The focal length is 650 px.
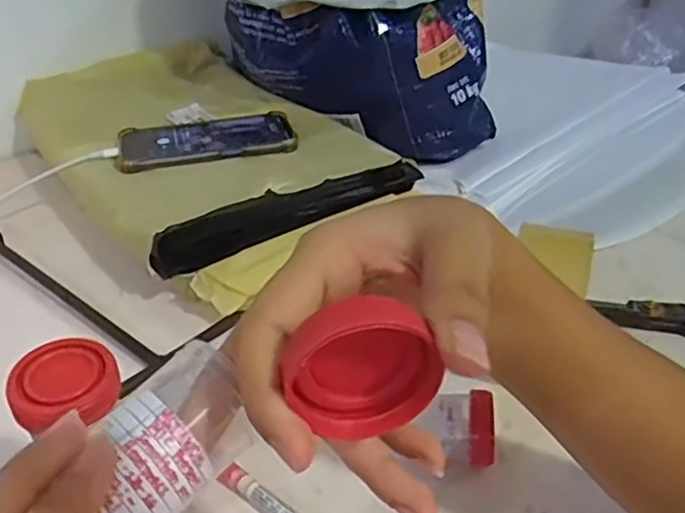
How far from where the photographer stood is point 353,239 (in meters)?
0.209

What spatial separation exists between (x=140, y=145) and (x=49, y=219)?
128 mm

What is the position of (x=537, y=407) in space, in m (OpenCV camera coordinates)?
(0.087, 0.067, 0.289)

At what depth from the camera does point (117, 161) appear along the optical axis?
604 mm

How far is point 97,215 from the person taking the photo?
563mm

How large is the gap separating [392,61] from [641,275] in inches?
12.11

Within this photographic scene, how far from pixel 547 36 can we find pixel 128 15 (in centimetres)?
93.9

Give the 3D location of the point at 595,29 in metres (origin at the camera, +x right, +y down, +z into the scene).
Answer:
(0.526, -0.472, 1.344)

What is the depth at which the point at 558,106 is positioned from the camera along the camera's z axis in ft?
2.973

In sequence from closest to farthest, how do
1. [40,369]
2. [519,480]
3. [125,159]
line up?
[40,369]
[519,480]
[125,159]

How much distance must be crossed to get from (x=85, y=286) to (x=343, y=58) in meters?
0.328

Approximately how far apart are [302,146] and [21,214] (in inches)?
11.63

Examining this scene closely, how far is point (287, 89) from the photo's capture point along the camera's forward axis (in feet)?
2.262

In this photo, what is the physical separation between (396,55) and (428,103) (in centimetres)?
6.4

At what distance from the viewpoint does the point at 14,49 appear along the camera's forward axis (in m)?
0.721

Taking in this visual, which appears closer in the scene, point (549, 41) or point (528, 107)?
point (528, 107)

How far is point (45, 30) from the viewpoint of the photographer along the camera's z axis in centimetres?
72.7

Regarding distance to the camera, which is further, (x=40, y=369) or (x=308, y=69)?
(x=308, y=69)

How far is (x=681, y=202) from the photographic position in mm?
689

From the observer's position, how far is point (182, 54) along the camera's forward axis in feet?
2.728

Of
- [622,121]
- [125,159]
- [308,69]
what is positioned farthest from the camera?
[622,121]

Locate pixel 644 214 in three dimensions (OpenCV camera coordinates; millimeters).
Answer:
(336, -46, 720)

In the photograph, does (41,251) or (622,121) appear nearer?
(41,251)
